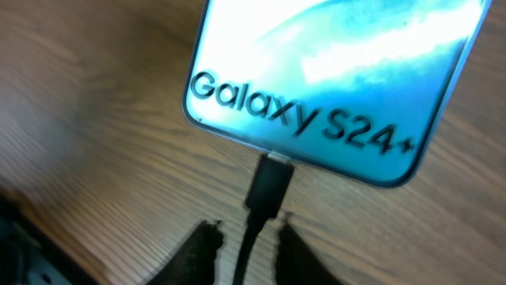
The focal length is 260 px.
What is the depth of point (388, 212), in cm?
25.0
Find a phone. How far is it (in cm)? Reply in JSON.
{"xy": [324, 76], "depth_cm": 7.3}
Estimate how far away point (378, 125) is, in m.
0.071
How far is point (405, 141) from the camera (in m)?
0.070
